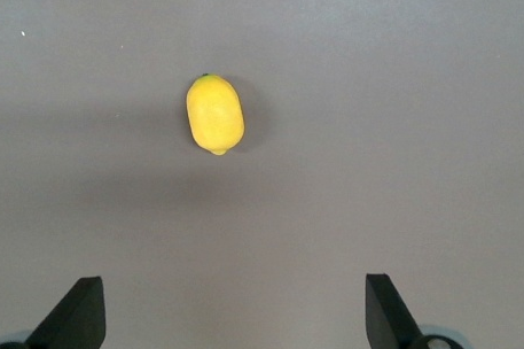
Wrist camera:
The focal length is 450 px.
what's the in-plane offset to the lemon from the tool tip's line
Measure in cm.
left: 4.0 centimeters, then up: 4.0 centimeters
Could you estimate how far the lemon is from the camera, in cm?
47.6 centimeters
